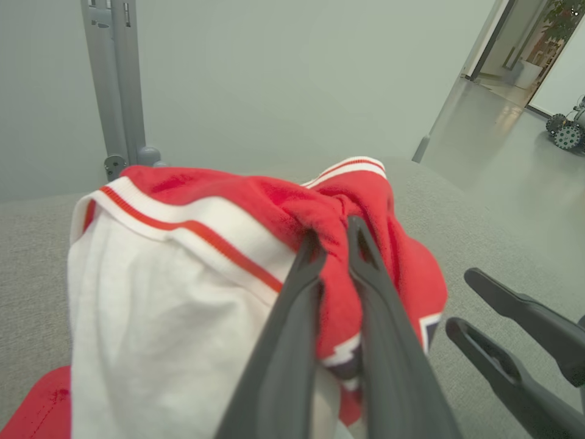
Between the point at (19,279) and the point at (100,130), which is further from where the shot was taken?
point at (100,130)
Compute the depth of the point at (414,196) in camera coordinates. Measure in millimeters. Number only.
491
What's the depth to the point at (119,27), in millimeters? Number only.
488
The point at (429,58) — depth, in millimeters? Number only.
836
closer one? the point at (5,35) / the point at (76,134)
point at (5,35)
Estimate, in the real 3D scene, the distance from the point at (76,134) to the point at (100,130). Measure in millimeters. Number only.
38
